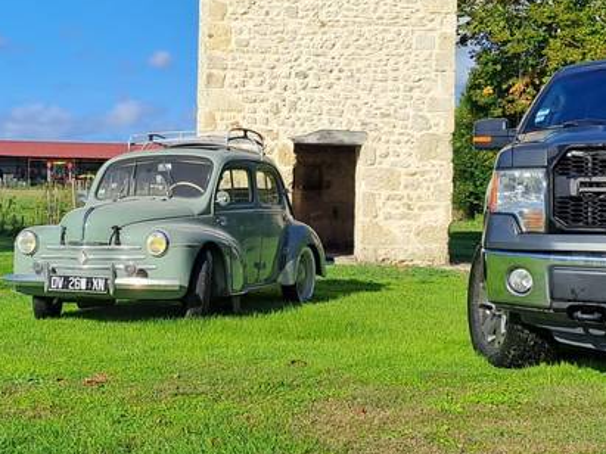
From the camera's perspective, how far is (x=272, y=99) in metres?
17.6

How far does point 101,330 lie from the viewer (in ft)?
25.9

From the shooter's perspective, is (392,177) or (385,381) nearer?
(385,381)

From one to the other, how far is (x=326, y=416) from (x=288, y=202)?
627 cm

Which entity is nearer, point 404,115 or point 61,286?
point 61,286

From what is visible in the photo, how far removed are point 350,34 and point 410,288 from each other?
268 inches

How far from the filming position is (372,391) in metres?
5.56

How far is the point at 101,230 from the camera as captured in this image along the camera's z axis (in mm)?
8530

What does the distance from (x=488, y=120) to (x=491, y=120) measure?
87 millimetres

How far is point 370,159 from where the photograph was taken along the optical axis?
17891 mm

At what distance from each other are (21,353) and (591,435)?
396cm

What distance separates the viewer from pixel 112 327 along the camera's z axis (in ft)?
26.6

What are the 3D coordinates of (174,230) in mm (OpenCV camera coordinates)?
(-1139, 28, 8435)

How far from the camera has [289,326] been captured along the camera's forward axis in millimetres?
8364

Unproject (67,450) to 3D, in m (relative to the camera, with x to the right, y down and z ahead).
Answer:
(-1.01, 0.94, 4.12)

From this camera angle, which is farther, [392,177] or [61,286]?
[392,177]

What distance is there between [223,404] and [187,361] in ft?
4.54

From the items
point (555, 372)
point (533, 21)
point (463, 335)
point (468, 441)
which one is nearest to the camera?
point (468, 441)

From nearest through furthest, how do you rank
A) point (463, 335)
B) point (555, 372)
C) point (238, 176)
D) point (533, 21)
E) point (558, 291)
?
point (558, 291) < point (555, 372) < point (463, 335) < point (238, 176) < point (533, 21)

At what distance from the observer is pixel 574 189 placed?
5396 mm

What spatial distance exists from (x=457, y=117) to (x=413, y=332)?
31338mm

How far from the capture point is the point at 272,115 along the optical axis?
57.9ft

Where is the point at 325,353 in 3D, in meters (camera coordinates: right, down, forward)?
(0.16, 0.89, 6.91)
